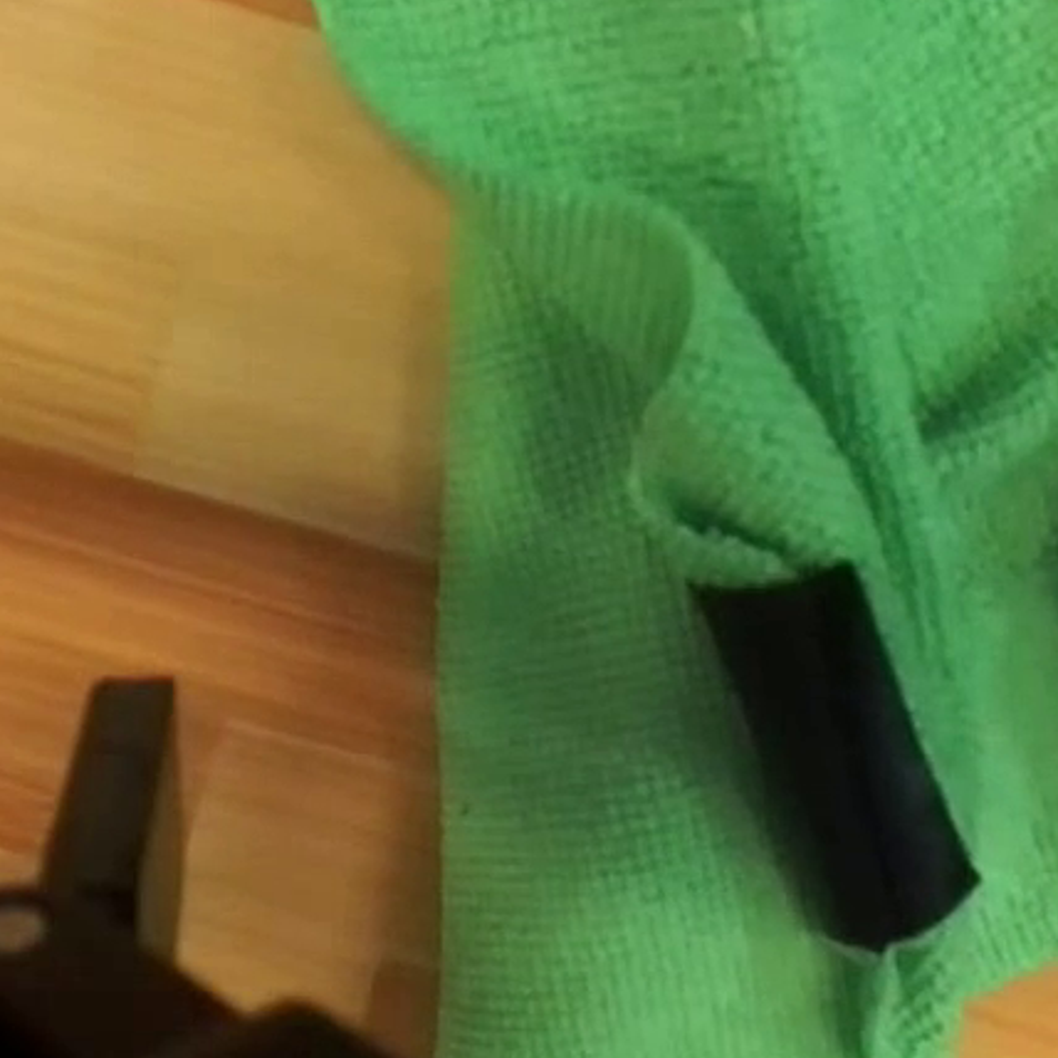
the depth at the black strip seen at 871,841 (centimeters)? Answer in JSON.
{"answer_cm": 19.7}
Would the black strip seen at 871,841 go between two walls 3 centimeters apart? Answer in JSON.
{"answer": true}
